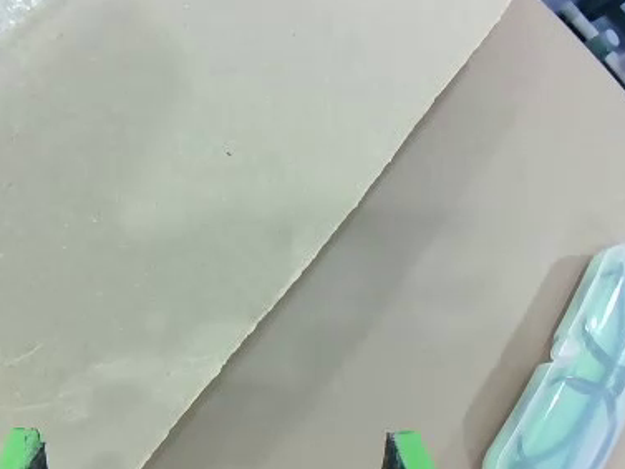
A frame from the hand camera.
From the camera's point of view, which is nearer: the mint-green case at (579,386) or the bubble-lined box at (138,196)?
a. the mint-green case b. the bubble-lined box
b. the bubble-lined box
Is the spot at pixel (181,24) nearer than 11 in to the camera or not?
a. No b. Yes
b. Yes
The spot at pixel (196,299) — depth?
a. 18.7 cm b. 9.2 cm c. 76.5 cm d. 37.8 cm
a. 18.7 cm
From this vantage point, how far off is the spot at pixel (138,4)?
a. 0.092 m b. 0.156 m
b. 0.156 m
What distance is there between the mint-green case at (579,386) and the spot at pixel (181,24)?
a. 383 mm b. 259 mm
b. 259 mm
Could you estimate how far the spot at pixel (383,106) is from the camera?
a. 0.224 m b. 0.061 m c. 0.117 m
a. 0.224 m
